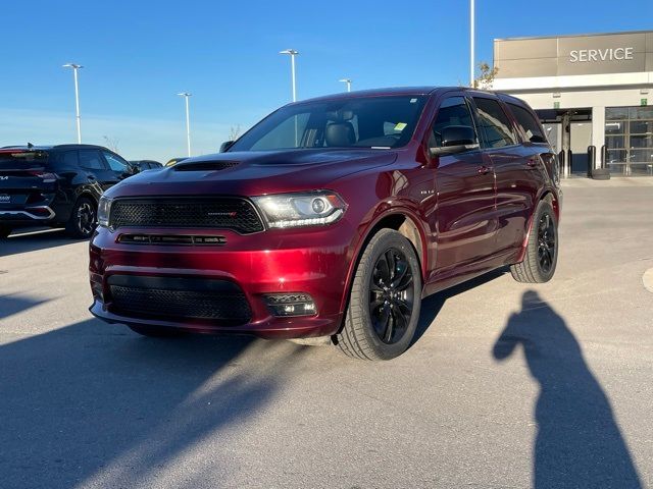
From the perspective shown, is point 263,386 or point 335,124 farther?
point 335,124

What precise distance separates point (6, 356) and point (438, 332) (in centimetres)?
321

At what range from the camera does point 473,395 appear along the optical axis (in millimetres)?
3740

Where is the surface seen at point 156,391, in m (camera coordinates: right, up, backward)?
(-1.02, -0.88, -3.90)

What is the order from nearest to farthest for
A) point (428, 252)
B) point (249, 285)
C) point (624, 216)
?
point (249, 285) → point (428, 252) → point (624, 216)

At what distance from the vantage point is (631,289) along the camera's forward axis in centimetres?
643

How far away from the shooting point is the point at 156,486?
9.08ft

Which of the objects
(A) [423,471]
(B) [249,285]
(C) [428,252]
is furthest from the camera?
(C) [428,252]

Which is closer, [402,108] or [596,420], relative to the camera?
[596,420]

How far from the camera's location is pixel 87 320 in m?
5.73

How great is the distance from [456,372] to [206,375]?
1598 millimetres

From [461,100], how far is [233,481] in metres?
3.97

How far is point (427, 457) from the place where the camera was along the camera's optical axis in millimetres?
2984

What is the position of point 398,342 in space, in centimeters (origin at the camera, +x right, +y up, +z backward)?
(48, -66, -437)

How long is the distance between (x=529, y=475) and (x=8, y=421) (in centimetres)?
268

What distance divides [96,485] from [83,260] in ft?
23.6

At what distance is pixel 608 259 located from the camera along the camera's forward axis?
27.0 ft

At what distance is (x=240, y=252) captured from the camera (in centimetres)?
367

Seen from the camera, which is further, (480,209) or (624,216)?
(624,216)

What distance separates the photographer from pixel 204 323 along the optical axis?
3918mm

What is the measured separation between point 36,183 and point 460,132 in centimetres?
890

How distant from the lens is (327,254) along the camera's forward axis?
374cm

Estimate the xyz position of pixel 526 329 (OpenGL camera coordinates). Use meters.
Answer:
(1.57, -0.67, -5.11)
